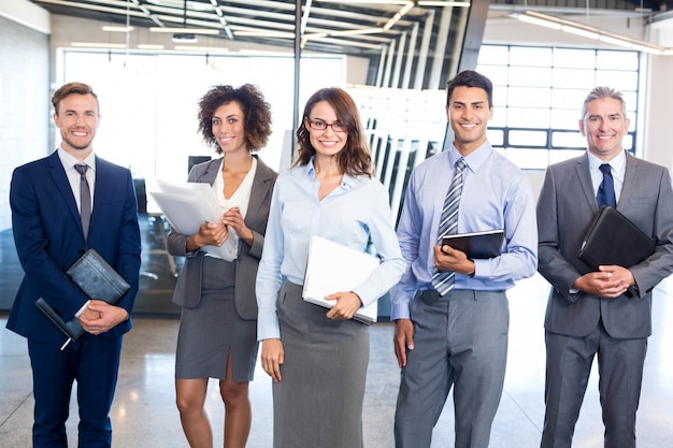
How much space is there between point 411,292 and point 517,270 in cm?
40

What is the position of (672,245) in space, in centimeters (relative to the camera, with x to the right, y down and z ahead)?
(129, 8, 320)

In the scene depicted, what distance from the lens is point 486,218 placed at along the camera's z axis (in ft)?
9.60

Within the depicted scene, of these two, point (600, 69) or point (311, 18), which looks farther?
point (600, 69)

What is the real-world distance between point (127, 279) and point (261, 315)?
0.85m

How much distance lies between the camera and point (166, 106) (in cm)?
702

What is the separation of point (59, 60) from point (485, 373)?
207 inches

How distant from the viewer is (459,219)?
116 inches

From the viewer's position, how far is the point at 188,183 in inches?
128

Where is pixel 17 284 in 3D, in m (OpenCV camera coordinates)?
(-2.80, 0.53, 7.34)

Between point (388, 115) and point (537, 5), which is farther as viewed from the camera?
point (537, 5)

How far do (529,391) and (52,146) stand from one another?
4.33 metres

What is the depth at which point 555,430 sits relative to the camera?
336 centimetres

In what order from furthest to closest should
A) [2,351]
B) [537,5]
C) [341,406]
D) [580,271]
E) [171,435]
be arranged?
[537,5] → [2,351] → [171,435] → [580,271] → [341,406]

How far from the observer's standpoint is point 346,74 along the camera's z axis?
6895 mm

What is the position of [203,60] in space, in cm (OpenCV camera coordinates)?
(-111, -137, 698)

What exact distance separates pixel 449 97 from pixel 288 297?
92 centimetres

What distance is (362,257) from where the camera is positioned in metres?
2.64

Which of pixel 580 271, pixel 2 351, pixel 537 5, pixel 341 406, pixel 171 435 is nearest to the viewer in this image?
pixel 341 406

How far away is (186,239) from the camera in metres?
3.42

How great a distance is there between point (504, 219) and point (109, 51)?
4914 millimetres

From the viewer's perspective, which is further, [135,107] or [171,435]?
[135,107]

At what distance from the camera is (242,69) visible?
699cm
